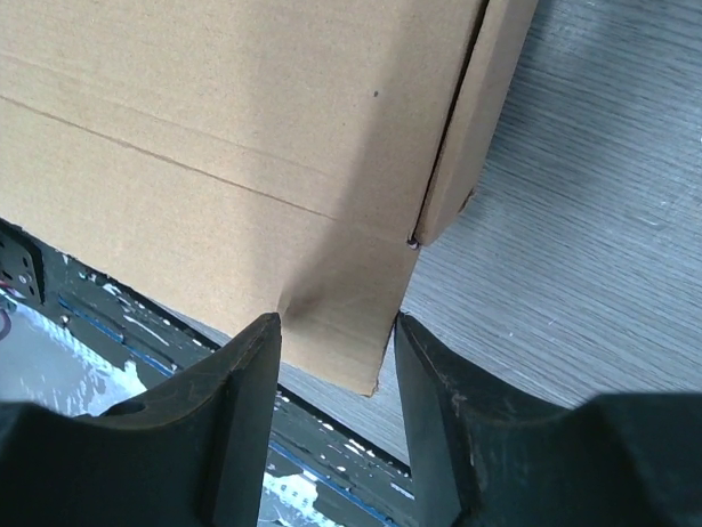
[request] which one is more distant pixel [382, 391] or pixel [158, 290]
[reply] pixel [382, 391]
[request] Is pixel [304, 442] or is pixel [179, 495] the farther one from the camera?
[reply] pixel [304, 442]
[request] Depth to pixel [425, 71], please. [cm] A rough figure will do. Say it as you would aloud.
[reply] eleven centimetres
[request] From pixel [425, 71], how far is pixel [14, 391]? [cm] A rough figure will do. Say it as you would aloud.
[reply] seventy-three centimetres
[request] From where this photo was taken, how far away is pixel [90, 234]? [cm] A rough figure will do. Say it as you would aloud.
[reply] eighteen centimetres
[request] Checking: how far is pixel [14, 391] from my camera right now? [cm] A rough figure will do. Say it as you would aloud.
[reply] sixty centimetres
